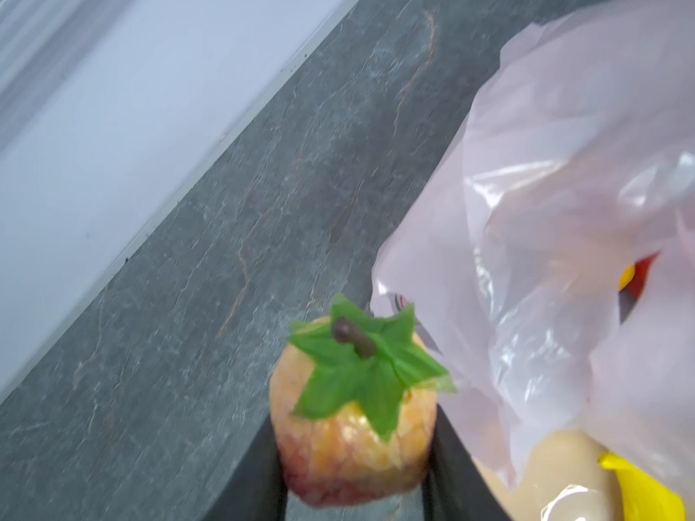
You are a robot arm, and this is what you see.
From where the camera stands, is the spot at pixel (147, 103) or the spot at pixel (73, 321) closer? -> spot at pixel (147, 103)
Compute the norm of the vector from the spot at pixel (147, 103) to the spot at pixel (386, 75). In centimetres, please. Just the number. -> 30.3
Report the depth value at the spot at pixel (76, 447). In centimetres, please. Just the number. -> 40.1
What is the distance between the camera and the spot at pixel (385, 97)? In centimetres, please. Just the number. -> 38.5
